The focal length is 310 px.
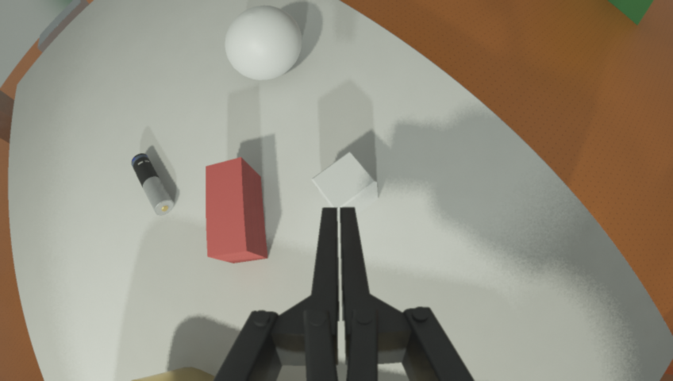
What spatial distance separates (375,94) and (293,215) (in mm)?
118

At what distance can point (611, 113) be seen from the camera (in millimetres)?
1017

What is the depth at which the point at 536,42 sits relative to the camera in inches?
46.88

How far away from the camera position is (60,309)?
9.01 inches

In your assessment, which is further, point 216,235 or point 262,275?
point 262,275

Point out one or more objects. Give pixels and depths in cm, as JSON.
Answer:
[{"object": "battery", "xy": [151, 184], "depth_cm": 23.4}, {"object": "block", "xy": [347, 184], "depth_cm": 18.7}, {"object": "ball", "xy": [263, 42], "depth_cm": 21.5}]

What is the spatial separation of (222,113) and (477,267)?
0.805 feet

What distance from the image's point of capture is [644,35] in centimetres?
112.6

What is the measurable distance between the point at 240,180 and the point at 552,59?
62.11 inches

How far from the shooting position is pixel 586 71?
3.621 ft

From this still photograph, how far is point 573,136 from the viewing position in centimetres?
101.8

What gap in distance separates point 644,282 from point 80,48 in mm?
1848

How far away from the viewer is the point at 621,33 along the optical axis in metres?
1.149

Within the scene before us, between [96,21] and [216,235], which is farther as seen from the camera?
[96,21]

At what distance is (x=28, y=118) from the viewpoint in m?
0.360

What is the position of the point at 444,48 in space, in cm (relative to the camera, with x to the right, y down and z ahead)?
(48.3, -63.2, 123.8)

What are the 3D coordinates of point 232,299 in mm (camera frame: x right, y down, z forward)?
(-76, 80, 210)

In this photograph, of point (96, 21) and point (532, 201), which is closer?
point (532, 201)
